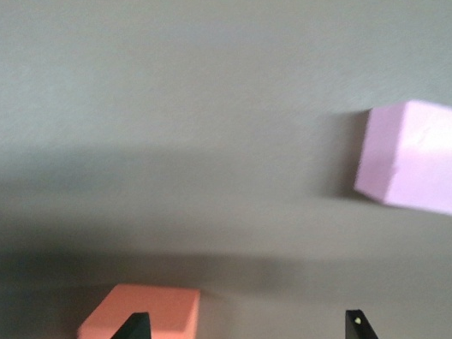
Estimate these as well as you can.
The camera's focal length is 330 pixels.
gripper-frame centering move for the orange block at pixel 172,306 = left 5.6 cm, down 2.4 cm
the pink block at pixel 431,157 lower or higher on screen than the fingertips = higher
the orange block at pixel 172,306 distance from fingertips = 8.5 cm
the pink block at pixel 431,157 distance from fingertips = 13.4 cm
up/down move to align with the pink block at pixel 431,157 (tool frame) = up 7.8 cm
